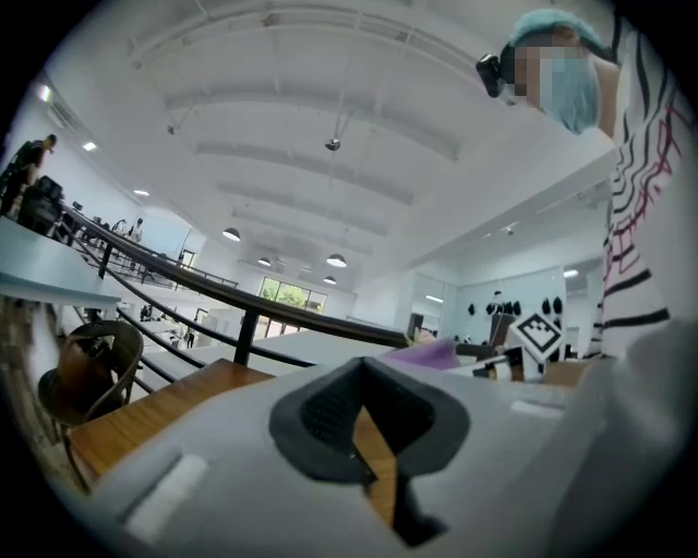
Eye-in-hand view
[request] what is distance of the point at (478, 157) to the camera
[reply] approx. 6 ft
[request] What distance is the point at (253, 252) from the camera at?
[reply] approx. 19 ft
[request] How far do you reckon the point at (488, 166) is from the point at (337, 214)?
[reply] approx. 12 ft
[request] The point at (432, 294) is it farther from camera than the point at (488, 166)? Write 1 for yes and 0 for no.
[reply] 1
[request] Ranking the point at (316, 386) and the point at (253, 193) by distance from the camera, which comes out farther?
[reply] the point at (253, 193)
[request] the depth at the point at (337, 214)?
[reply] approx. 15 ft
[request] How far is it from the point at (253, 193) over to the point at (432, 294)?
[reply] approx. 20 ft
